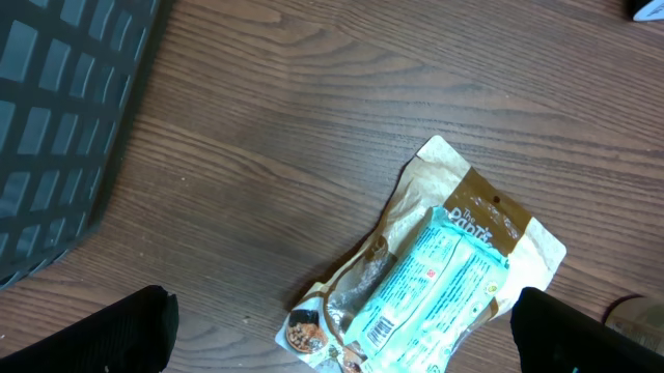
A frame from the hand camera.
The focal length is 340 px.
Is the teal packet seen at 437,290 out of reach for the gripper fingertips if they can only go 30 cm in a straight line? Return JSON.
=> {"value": false}
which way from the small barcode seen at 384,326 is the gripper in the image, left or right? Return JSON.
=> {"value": "left"}
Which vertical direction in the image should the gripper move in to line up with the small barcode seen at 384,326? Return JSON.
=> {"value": "down"}
